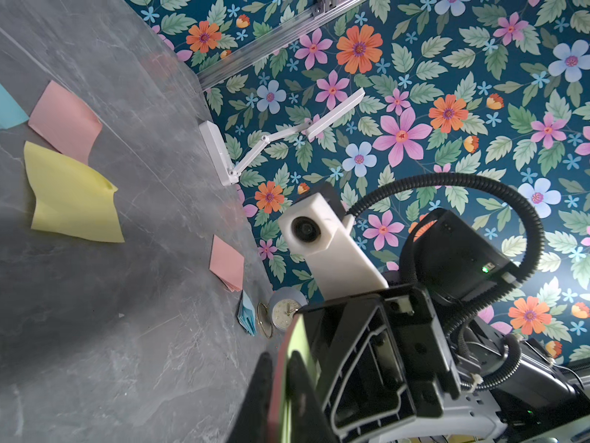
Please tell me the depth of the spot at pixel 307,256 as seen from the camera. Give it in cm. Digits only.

17.7

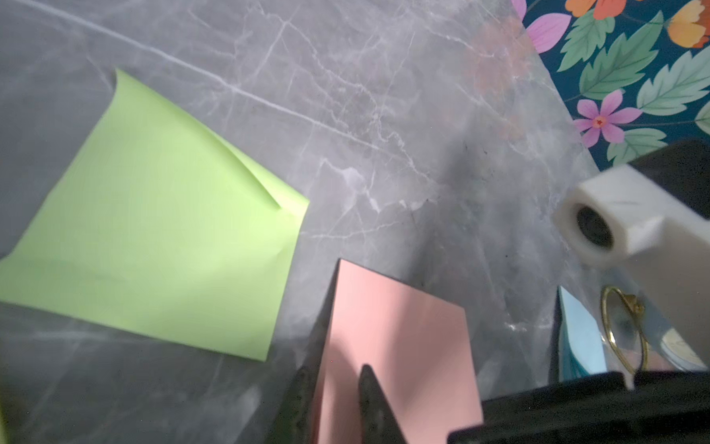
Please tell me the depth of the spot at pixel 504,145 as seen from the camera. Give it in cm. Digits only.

21.8

